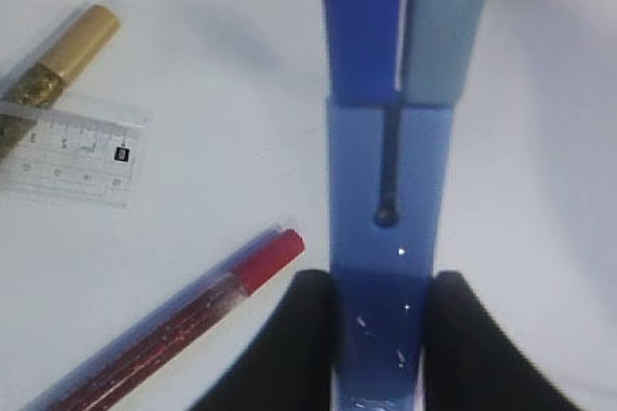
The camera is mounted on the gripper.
* **finger alignment to the blue scissors @ [386, 32]:** Right 0 mm / up 53 mm.
